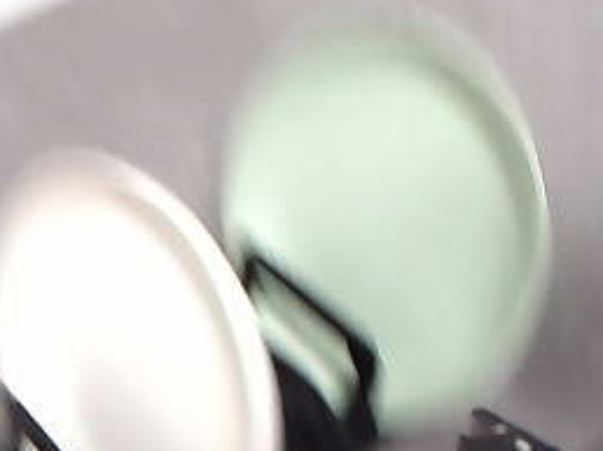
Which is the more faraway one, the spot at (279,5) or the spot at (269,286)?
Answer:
the spot at (279,5)
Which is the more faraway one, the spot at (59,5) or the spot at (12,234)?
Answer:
the spot at (59,5)
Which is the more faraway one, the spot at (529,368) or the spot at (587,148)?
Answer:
the spot at (587,148)
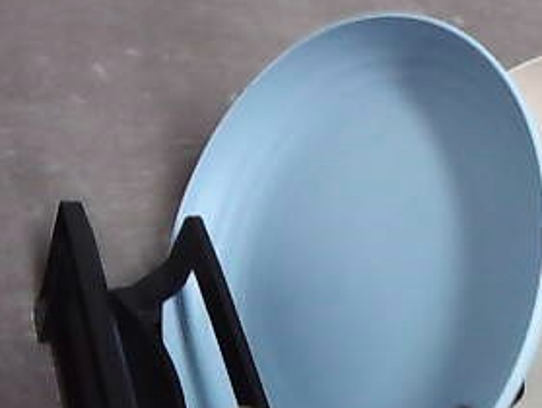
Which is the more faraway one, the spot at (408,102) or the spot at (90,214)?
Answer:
the spot at (90,214)
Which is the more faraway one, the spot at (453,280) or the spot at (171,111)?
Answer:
the spot at (171,111)
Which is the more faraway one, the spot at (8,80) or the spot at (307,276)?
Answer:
the spot at (8,80)
